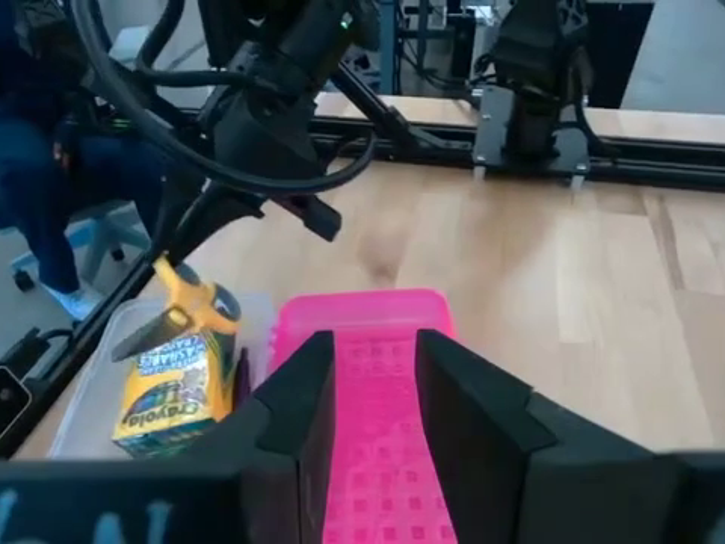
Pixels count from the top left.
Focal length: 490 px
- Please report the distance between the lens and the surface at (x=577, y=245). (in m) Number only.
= 0.487
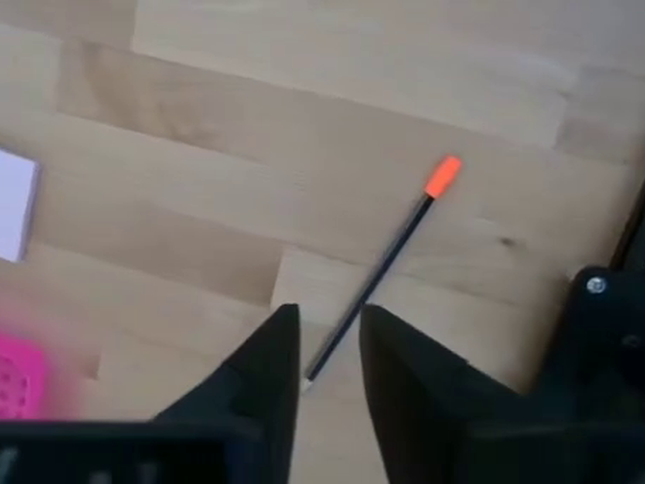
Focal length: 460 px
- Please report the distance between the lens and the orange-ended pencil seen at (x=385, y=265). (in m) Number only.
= 0.287
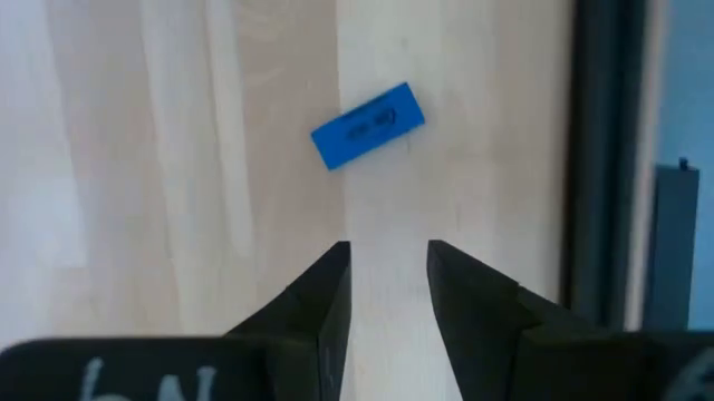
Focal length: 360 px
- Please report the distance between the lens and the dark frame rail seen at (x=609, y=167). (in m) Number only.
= 0.146
